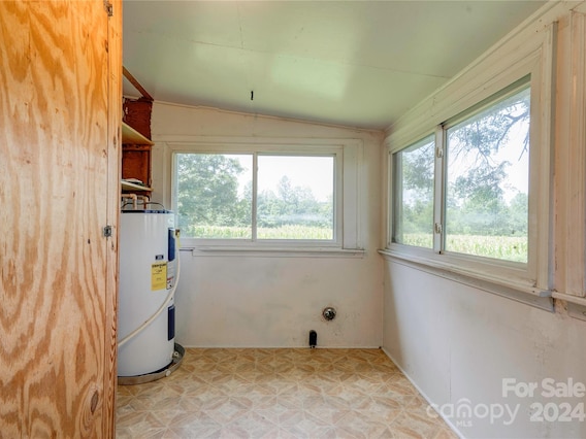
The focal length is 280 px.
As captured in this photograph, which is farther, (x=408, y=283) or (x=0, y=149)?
(x=408, y=283)

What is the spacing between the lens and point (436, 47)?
1389 mm

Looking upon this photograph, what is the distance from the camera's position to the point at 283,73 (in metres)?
1.78

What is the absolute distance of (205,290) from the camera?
2550 millimetres

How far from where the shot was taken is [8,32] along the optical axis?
1.66 ft

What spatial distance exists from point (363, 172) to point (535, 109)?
1.52 metres

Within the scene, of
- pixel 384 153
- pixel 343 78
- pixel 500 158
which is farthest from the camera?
pixel 384 153

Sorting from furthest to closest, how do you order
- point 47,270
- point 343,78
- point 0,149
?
point 343,78
point 47,270
point 0,149

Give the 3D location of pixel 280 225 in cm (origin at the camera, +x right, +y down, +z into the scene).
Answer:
(-13, 5, 266)

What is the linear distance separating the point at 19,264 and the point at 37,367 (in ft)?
0.76

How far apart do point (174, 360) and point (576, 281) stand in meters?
2.47

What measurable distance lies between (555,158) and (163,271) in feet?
7.40

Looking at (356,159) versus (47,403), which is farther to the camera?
(356,159)

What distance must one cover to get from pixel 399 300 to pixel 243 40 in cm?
214

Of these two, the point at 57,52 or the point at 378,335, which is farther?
the point at 378,335

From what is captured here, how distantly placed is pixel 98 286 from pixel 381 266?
2353 mm

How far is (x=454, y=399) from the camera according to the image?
5.30 feet

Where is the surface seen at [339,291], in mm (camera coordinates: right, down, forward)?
(428, 666, 2628)

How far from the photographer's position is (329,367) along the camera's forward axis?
2251mm

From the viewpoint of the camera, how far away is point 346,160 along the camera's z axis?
266 centimetres

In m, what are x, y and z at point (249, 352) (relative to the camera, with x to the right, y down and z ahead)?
(-0.39, 1.18, 2.45)

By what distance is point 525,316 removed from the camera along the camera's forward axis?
122 cm

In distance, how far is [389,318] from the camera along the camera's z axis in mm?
2508
